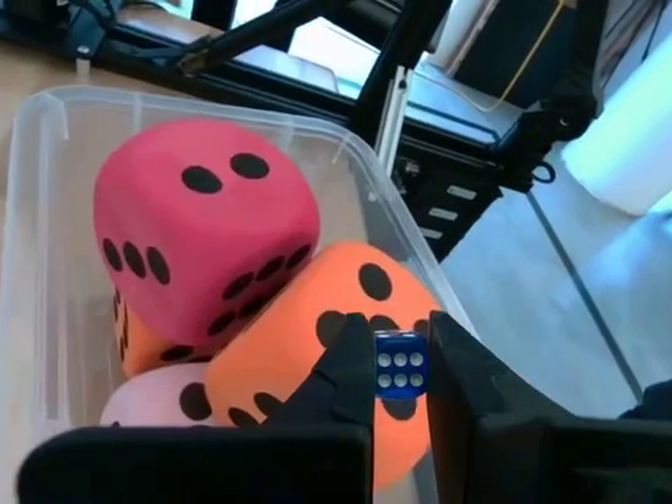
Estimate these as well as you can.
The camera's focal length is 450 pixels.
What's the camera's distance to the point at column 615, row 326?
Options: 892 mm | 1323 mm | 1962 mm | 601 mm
1962 mm
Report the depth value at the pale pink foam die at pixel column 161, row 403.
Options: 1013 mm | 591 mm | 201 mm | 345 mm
201 mm
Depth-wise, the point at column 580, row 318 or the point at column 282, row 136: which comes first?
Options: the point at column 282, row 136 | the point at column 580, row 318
the point at column 282, row 136
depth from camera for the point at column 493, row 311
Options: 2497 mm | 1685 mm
1685 mm
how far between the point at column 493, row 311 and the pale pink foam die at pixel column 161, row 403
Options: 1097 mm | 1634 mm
1634 mm
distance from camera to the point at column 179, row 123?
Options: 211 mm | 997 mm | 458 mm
211 mm
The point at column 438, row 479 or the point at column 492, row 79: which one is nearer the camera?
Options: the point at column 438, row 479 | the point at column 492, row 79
the point at column 438, row 479
